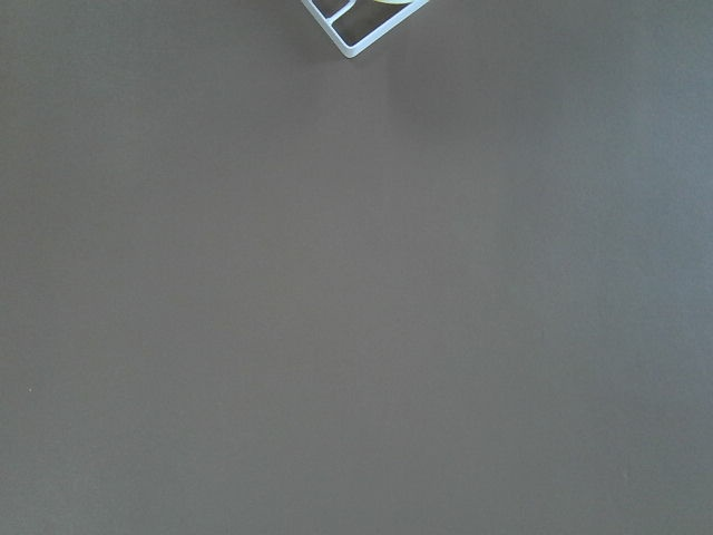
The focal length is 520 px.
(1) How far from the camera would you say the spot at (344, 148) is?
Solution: The spot at (344, 148) sits about 37.0 centimetres away.
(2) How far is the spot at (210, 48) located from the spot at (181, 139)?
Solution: That's roughly 6.9 centimetres.
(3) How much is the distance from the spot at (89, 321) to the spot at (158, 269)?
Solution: About 5.9 centimetres, straight-line.
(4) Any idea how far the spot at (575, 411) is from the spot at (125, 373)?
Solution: Best guess: 31.6 centimetres.
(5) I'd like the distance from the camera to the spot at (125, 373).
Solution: That's 35.5 centimetres.
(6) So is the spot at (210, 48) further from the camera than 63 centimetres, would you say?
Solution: No.
